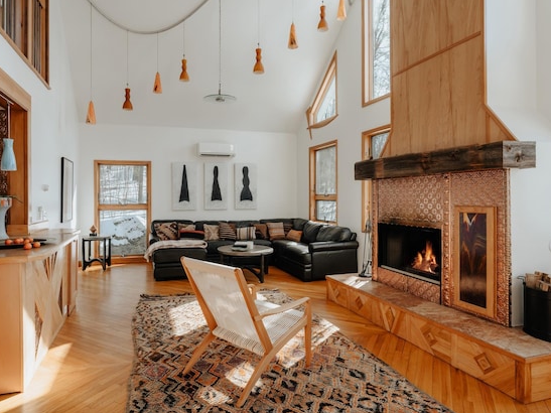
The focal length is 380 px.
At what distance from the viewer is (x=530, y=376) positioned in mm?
2437

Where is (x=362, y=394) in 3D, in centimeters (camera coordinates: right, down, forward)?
(57, 123, 250)

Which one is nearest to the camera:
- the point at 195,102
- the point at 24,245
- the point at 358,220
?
the point at 24,245

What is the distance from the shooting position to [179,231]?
23.1 ft

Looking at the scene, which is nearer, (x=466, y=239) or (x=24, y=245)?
(x=24, y=245)

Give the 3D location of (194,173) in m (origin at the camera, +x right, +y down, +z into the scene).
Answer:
(-1.67, -0.68, 7.72)

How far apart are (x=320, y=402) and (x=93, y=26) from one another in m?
6.07

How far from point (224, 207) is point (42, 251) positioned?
531 centimetres

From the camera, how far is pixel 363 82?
19.1 ft

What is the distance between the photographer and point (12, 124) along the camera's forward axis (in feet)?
12.4

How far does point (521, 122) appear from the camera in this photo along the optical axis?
10.2 ft

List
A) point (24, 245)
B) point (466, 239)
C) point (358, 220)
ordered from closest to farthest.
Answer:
point (24, 245) → point (466, 239) → point (358, 220)

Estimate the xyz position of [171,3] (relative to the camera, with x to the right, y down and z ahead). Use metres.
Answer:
(-1.54, -3.00, 5.51)

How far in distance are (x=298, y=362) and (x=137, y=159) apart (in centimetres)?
576

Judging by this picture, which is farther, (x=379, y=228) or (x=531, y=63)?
(x=379, y=228)

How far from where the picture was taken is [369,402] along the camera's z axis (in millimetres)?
2407

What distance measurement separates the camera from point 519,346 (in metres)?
2.62

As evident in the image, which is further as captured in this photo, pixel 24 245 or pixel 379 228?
pixel 379 228

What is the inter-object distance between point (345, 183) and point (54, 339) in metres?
4.64

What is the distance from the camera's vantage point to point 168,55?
633cm

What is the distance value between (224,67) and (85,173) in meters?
3.33

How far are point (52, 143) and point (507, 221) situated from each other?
5.27m

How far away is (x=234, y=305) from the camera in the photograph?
2468 mm
